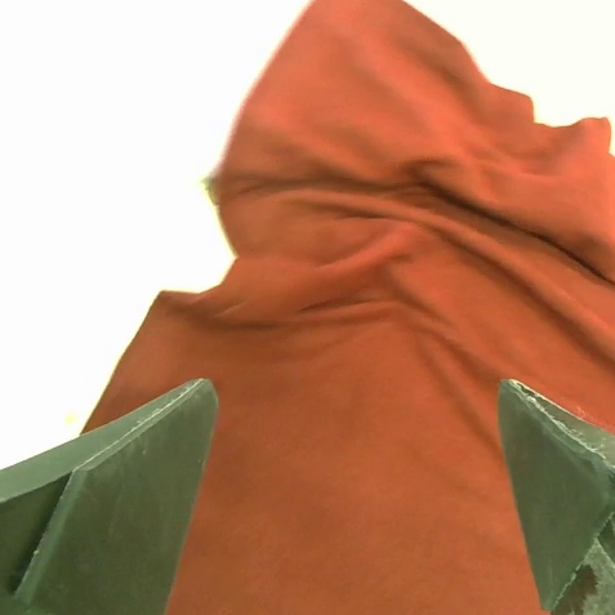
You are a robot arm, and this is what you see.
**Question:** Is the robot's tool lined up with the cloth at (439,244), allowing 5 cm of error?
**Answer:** no

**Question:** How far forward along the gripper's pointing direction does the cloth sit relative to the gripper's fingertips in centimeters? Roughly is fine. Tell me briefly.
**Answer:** 12 cm or so.

